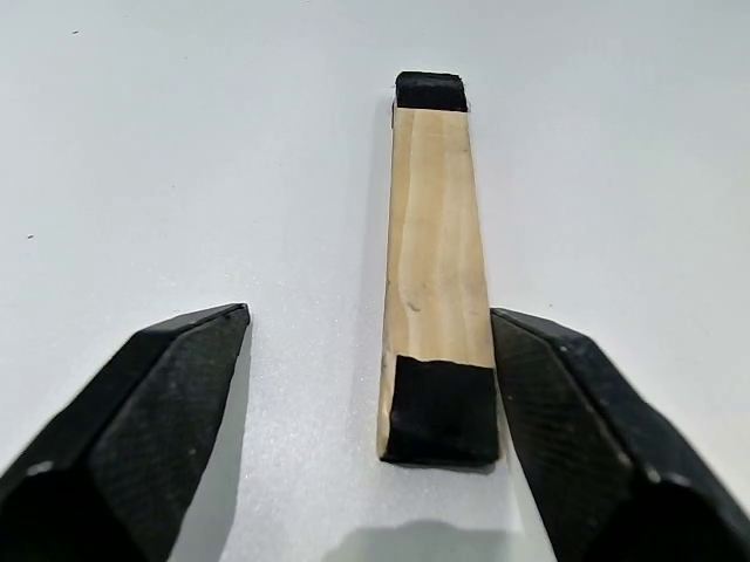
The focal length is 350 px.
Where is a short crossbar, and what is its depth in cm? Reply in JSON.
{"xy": [436, 258], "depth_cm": 9.9}
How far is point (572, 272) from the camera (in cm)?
11.3
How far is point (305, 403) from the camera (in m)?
0.093
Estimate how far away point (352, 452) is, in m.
0.088
